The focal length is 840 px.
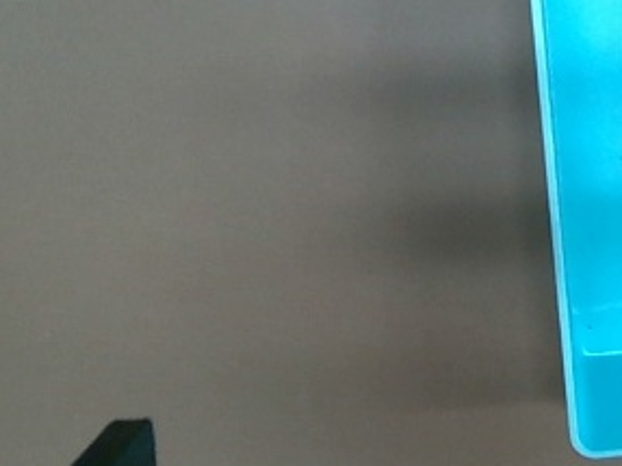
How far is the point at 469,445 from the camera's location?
0.592 m

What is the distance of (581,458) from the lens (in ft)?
1.894

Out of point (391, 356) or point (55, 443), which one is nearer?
point (391, 356)

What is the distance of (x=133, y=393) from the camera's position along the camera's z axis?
0.633 m

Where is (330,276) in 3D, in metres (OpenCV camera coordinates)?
(0.015, 0.028, 0.573)

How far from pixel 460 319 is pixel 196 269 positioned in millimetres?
181

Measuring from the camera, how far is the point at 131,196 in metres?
0.584

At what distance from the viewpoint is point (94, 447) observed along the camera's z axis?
0.149m

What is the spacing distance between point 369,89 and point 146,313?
0.726ft

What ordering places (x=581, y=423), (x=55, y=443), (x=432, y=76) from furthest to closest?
(x=55, y=443) > (x=432, y=76) > (x=581, y=423)

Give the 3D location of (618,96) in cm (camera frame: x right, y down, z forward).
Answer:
(18.9, -8.4, 49.1)

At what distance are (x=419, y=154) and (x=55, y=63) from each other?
24.1 cm

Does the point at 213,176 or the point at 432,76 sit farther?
the point at 213,176

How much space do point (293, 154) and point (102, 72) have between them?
133 mm

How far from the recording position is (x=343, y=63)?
524mm

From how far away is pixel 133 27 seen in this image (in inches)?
21.52

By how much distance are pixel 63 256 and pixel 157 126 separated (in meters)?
0.116

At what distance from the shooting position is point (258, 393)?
0.612 m

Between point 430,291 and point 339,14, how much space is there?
191 mm

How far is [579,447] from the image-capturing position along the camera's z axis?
1.526ft

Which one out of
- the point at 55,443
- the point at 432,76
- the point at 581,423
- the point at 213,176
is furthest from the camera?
the point at 55,443

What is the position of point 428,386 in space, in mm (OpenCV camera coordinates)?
(81, 105, 584)

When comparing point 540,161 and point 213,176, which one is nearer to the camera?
point 540,161
